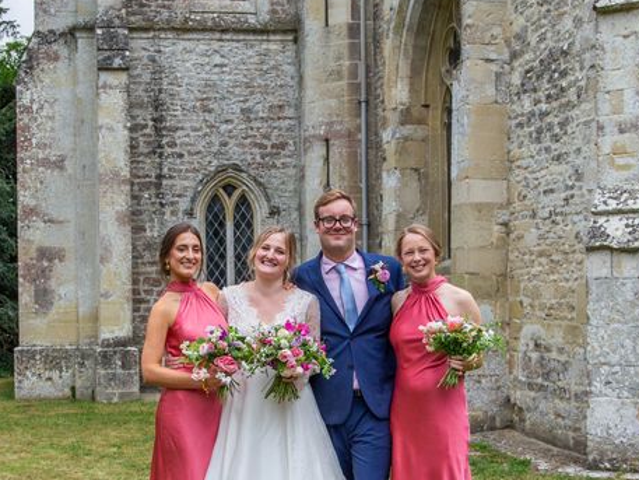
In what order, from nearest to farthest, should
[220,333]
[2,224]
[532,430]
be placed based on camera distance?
1. [220,333]
2. [532,430]
3. [2,224]

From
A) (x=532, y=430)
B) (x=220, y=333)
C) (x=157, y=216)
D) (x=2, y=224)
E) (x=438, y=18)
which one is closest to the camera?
(x=220, y=333)

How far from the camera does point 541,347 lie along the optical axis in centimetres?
1076

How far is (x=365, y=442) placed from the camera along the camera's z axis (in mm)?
5142

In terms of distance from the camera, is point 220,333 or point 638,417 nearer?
point 220,333

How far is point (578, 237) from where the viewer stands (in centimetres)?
995

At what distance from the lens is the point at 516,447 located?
10.5 meters

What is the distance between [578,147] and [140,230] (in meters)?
8.56

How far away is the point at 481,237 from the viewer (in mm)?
11494

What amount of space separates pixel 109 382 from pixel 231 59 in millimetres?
5444

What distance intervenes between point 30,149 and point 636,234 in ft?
35.5

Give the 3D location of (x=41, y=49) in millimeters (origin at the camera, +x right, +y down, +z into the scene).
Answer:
(-4429, -3027, 16919)

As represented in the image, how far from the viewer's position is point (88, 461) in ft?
35.4

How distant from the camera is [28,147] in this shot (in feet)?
55.3

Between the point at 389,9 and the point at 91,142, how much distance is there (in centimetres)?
527

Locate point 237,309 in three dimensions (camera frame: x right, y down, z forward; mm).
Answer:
(-413, 350, 5324)

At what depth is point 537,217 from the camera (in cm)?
1081

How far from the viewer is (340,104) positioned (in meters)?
15.9

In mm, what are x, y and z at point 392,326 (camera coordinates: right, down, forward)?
(360, 429, 5259)

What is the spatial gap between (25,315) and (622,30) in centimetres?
1087

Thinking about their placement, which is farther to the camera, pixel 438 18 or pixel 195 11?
pixel 195 11

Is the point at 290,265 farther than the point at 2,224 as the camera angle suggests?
No

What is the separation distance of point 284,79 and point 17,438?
24.3 feet
